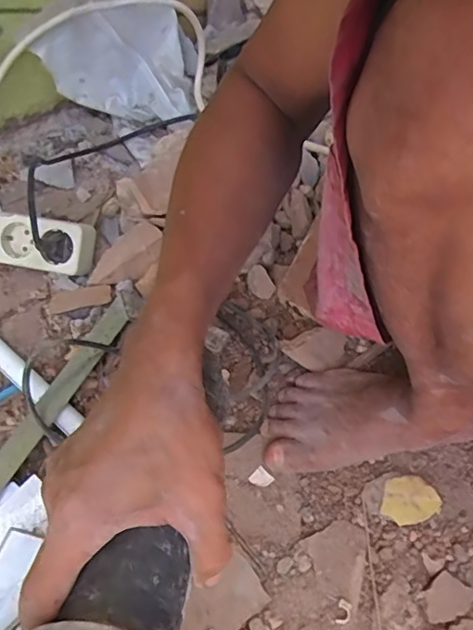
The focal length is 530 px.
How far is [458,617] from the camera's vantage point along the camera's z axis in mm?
443

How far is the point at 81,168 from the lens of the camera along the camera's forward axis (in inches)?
26.99

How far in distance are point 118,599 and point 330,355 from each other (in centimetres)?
36.6

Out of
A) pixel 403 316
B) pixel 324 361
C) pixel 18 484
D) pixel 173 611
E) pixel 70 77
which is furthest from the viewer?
pixel 70 77

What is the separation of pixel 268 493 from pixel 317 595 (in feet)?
0.300

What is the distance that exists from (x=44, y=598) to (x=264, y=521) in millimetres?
281

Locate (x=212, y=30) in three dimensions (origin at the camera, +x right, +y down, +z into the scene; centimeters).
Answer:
(-3.1, -37.9, 70.5)

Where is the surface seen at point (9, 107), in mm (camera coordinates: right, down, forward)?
(-271, -249, 638)

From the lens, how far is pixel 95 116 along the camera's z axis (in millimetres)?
711

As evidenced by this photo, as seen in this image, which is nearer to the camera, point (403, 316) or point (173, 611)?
point (173, 611)

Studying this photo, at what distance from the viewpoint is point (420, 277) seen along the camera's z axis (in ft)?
0.834

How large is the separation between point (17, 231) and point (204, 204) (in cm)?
34.7

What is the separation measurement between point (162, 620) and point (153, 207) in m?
0.461

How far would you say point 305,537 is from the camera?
469 millimetres

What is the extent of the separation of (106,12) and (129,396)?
1.655 ft

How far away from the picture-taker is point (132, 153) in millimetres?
696

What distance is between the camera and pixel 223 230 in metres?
0.308

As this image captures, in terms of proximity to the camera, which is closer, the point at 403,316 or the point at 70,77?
the point at 403,316

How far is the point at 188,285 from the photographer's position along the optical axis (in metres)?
0.279

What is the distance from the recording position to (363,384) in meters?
0.511

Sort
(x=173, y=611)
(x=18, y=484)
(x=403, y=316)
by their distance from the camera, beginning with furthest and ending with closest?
(x=18, y=484)
(x=403, y=316)
(x=173, y=611)

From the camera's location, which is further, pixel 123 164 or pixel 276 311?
pixel 123 164

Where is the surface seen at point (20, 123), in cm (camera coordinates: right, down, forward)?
(-27.5, -24.5, 68.1)
